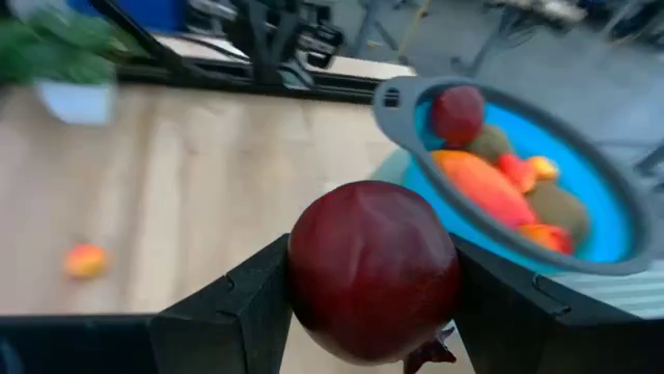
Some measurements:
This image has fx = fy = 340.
With a tolerance of 4 cm, is the gripper pointed at the red ball near column 458, row 107? (yes/no)
=> no
gripper cam: up or down to line up with the blue bowl near column 616, row 250?
=> down
Please estimate the fingertips' distance from the fruit near column 375, row 265.
=> 3.2 cm
Which way to the blue bowl near column 616, row 250 from the tool tip, left or right?
=> right
Please estimate how far the blue bowl near column 616, row 250 lies ahead of the gripper tips along its pointing axis.
=> 11.1 cm
